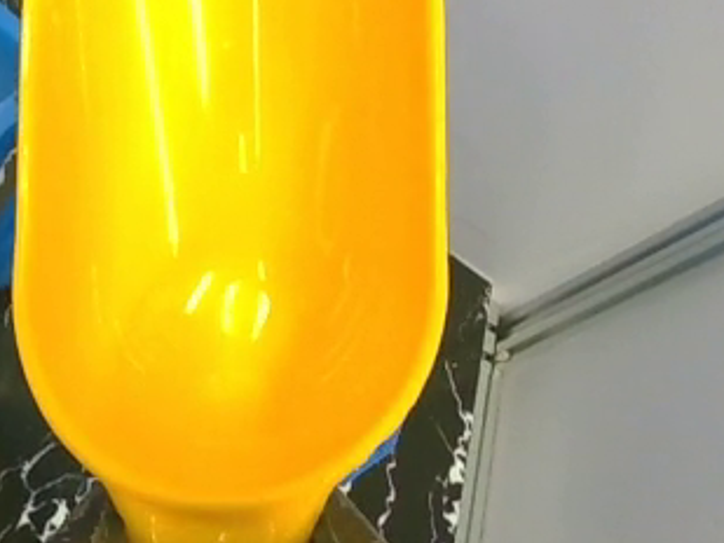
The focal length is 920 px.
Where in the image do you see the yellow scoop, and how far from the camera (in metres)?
(230, 150), 0.128 metres

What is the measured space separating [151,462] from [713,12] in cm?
53.8

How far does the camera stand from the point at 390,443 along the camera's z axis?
0.631 meters

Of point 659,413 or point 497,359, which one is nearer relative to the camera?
point 659,413

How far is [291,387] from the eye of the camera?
0.117 m

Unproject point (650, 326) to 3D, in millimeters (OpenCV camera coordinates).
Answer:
(201, 41, 681)

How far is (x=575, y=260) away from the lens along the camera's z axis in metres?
0.743

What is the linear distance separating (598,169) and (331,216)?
575 millimetres

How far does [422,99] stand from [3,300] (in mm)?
430

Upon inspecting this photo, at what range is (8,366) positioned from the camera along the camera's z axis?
0.481m

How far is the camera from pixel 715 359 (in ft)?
2.031

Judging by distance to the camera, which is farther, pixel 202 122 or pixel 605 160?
pixel 605 160

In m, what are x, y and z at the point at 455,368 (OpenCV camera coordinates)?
(0.070, 0.075, 0.715)

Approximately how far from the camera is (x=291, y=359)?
11.9 cm

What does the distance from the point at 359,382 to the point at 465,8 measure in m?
0.512

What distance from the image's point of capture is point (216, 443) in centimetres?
11.2

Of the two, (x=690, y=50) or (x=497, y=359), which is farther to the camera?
(x=497, y=359)

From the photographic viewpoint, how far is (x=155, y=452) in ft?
0.362
